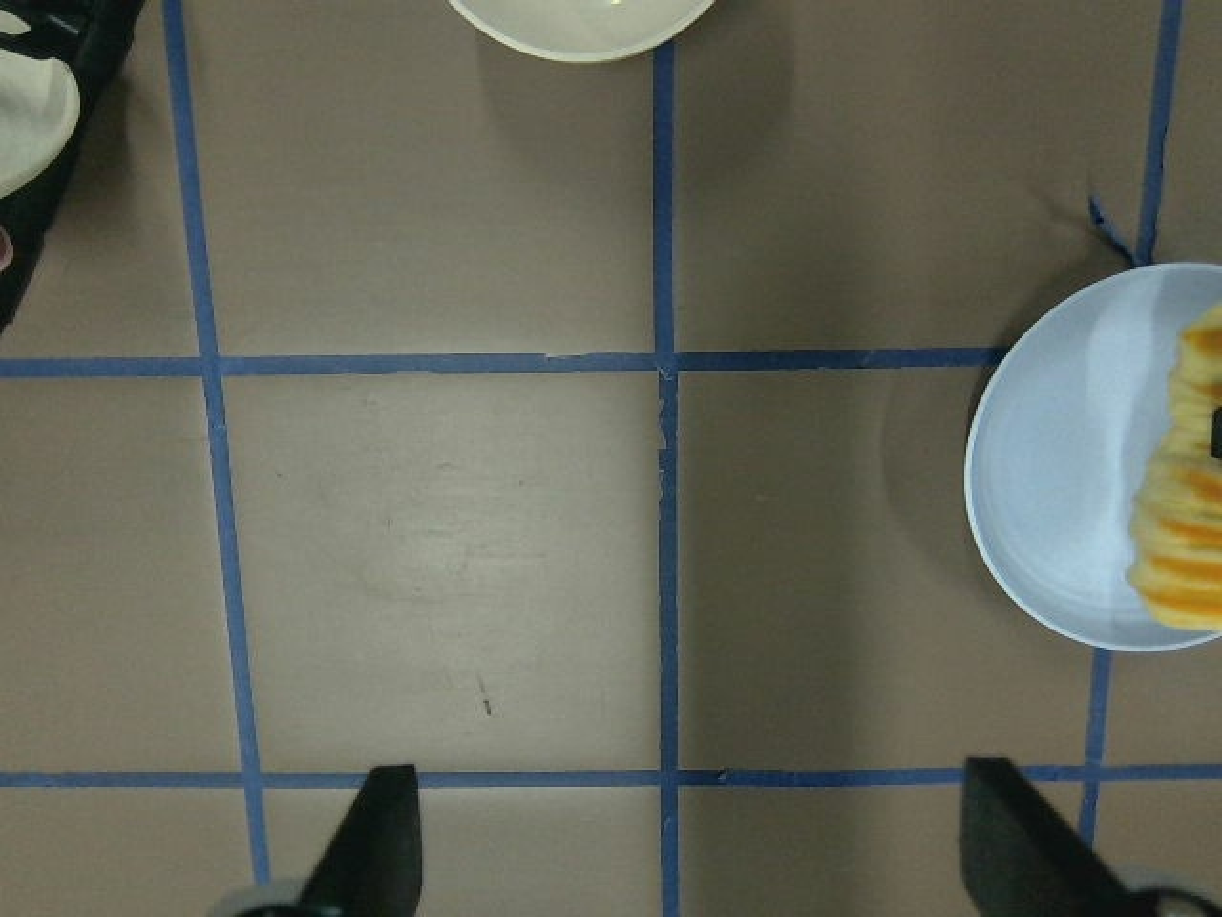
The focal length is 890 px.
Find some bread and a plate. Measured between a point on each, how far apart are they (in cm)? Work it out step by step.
Bread: at (1177, 514), depth ≈ 42.0 cm
Plate: at (1072, 421), depth ≈ 46.2 cm
Gap across the image ≈ 5.5 cm
Depth gap = 46.2 − 42.0 = 4.2 cm
Distance = √(gap across the image² + depth gap²) = √(5.5² + 4.2²) = 6.9 cm
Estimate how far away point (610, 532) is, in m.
0.479
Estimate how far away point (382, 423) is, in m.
0.469
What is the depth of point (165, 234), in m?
0.451
